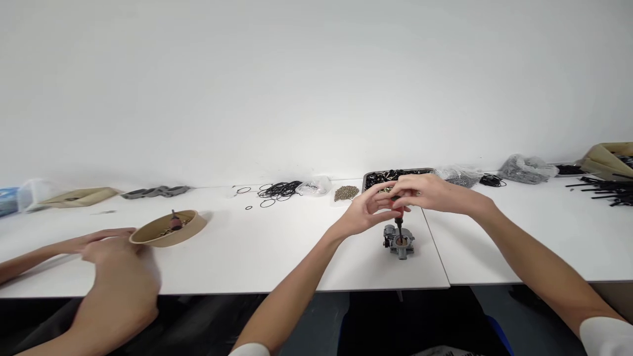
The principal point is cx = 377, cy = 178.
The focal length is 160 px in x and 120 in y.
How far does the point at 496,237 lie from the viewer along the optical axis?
228 mm

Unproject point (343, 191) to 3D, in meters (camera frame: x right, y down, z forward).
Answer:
(-0.139, 0.073, 0.642)

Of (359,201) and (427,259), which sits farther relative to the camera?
(427,259)

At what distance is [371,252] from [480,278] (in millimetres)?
241

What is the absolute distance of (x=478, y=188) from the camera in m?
0.604

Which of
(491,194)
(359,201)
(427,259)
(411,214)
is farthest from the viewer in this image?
(491,194)

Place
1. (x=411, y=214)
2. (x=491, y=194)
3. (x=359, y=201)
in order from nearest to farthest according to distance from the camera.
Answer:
1. (x=359, y=201)
2. (x=411, y=214)
3. (x=491, y=194)

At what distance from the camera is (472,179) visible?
0.577 m

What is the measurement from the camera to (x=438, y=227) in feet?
1.479

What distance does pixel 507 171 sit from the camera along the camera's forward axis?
0.638 m

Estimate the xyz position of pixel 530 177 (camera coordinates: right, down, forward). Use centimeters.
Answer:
(56.6, -0.2, 58.0)

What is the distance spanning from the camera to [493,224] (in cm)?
21.3

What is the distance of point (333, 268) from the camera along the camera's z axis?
373mm

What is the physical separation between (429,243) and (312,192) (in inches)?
18.77

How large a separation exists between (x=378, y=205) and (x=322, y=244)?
0.124m

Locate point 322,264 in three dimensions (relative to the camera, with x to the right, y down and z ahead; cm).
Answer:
(-9.0, 18.4, 25.5)

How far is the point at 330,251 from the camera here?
0.257m

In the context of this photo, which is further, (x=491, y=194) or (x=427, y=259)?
(x=491, y=194)

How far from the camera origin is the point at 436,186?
0.699ft

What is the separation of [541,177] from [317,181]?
2.782 ft

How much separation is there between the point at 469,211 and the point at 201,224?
820 millimetres

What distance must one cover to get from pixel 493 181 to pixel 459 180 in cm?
16.5

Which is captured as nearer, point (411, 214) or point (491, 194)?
point (411, 214)
